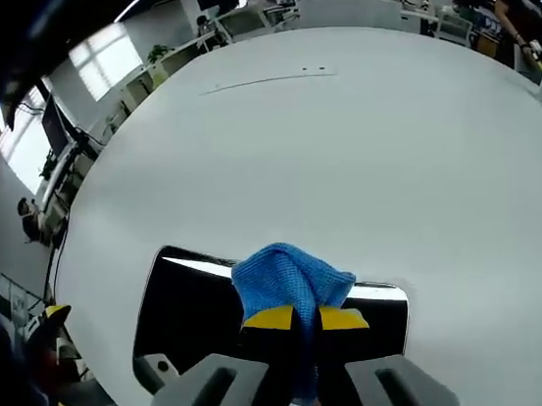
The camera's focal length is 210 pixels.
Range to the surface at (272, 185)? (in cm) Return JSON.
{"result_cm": 19.5}
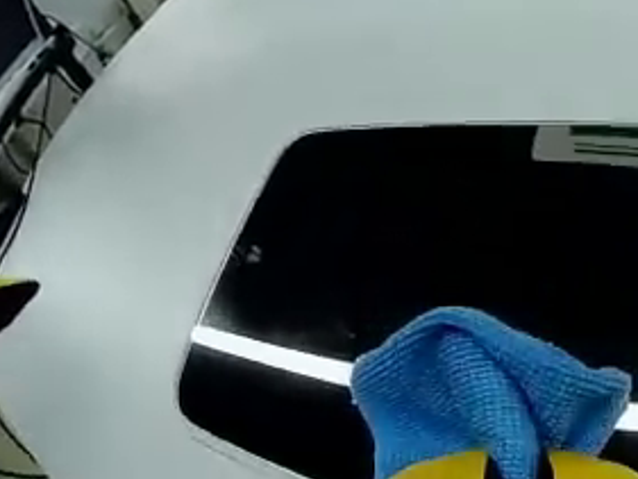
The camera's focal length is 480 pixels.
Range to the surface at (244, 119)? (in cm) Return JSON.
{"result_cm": 31.3}
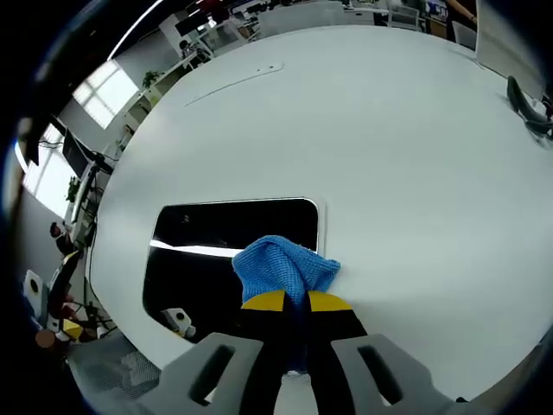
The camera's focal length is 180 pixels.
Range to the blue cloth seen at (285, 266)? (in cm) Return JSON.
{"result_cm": 10.3}
